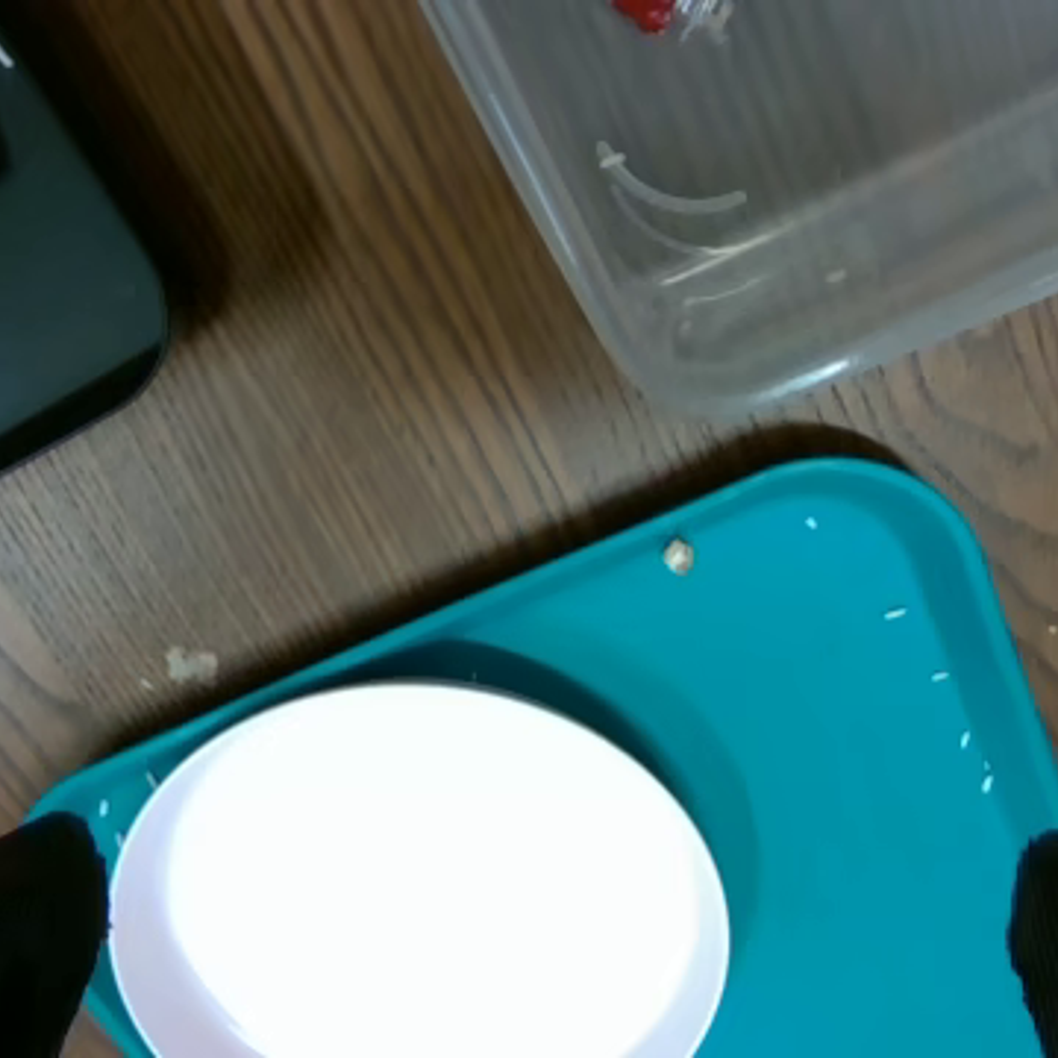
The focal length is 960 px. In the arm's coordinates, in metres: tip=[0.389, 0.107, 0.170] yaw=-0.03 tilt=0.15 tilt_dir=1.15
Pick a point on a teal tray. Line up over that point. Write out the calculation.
Teal tray: at (797, 674)
Spot straight below the gripper: (526, 453)
Offset right in the picture ≈ 0.080 m
Offset up in the picture ≈ -0.067 m
Picture right, in the arm's axes = (cos(yaw), sin(yaw)) = (cos(-0.03), sin(-0.03)) = (1.000, -0.030)
Picture up, in the arm's axes = (-sin(yaw), cos(yaw)) = (0.030, 1.000)
Move = offset right × picture right + offset up × picture up = 0.080 × (1.000, -0.030) + (-0.067) × (0.030, 1.000) = (0.078, -0.069) m
New position = tip + move = (0.389, 0.107) + (0.078, -0.069) = (0.467, 0.038) m
Distance to move = √(0.078² + (-0.069)²) = 0.104 m
Already lined up (within 0.02 m)? 0.104 ≥ 0.02, so no
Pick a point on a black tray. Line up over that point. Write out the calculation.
Black tray: at (19, 265)
Spot straight below the gripper: (526, 453)
Offset right in the picture ≈ -0.129 m
Offset up in the picture ≈ 0.050 m
Picture right, in the arm's axes = (cos(yaw), sin(yaw)) = (cos(-0.03), sin(-0.03)) = (1.000, -0.030)
Picture up, in the arm's axes = (-sin(yaw), cos(yaw)) = (0.030, 1.000)
Move = offset right × picture right + offset up × picture up = -0.129 × (1.000, -0.030) + 0.050 × (0.030, 1.000) = (-0.128, 0.054) m
New position = tip + move = (0.389, 0.107) + (-0.128, 0.054) = (0.261, 0.161) m
Distance to move = √((-0.128)² + 0.054²) = 0.139 m
Already lined up (within 0.02 m)? 0.139 ≥ 0.02, so no
